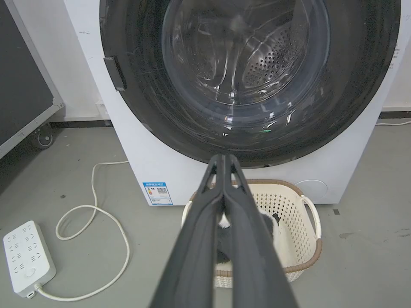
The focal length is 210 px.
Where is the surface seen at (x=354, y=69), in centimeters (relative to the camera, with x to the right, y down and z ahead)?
(25.4, -14.5, 32.3)

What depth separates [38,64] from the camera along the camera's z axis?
98.6cm

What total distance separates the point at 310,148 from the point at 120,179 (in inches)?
28.37

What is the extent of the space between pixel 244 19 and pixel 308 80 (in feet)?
0.562

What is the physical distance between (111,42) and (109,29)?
18 mm

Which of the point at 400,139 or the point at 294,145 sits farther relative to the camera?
the point at 400,139

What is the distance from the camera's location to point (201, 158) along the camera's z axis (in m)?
0.483

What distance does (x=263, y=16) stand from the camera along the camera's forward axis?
1.170ft

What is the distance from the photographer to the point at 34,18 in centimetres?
88.1

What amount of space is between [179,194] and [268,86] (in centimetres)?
40.0

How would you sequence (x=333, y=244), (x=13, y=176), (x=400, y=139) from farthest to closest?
(x=13, y=176) > (x=400, y=139) > (x=333, y=244)

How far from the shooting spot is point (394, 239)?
20.60 inches

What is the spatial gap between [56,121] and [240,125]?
117.2 centimetres

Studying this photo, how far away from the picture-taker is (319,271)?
50.2cm

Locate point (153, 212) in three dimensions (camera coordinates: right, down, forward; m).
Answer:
(-0.171, 0.193, 0.715)

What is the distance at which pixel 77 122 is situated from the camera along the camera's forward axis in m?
1.208

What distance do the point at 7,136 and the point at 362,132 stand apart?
1225 mm

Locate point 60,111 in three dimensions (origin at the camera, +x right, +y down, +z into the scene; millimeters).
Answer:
(-770, -224, 1180)

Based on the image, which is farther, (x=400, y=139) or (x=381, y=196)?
(x=400, y=139)

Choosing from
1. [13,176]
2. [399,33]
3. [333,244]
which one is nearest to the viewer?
[399,33]

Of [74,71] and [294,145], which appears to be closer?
[294,145]

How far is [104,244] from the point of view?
65.6 centimetres

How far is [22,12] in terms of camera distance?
869mm
